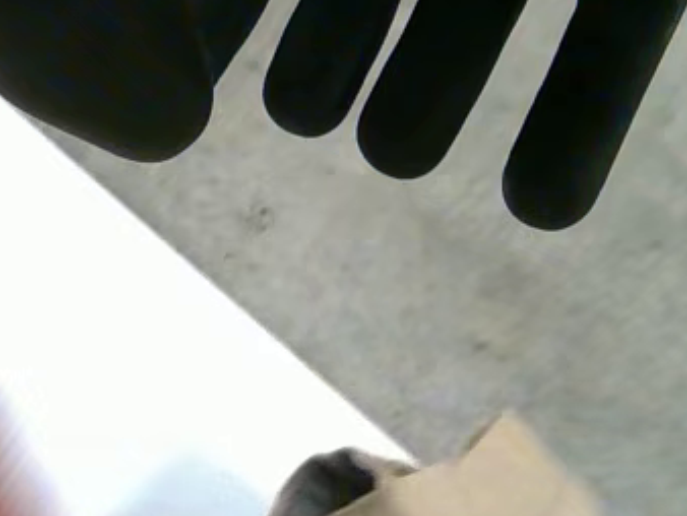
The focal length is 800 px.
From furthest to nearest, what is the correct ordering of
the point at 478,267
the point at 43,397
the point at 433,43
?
the point at 478,267 > the point at 43,397 > the point at 433,43

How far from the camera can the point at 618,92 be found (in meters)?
0.117

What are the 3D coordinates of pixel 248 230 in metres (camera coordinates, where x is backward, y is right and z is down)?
(-0.667, -0.079, -0.024)

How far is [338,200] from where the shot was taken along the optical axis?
25.12 inches

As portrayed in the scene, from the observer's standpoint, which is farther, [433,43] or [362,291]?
[362,291]

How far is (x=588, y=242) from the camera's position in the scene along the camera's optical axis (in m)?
0.590

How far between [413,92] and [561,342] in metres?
0.520

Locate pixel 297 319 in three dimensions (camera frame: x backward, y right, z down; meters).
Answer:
(-0.673, -0.039, 0.051)

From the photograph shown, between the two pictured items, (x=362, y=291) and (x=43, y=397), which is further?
(x=362, y=291)

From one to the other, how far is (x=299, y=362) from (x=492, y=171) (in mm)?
219

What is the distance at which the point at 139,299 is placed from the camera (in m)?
0.582

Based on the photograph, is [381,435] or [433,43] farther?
[381,435]

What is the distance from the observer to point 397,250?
63.4 centimetres

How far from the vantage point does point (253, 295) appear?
680mm

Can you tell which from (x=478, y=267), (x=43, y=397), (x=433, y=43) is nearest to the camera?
(x=433, y=43)

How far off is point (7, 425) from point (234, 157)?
30.9 centimetres

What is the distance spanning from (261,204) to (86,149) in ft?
0.555

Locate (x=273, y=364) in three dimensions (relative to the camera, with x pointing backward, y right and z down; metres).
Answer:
(-0.630, -0.055, 0.082)

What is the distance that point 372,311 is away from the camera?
653 millimetres

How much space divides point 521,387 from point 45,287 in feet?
1.181

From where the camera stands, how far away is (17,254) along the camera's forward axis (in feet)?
1.731

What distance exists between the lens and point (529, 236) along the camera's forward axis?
0.602 m

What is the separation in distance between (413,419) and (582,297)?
16.8 centimetres
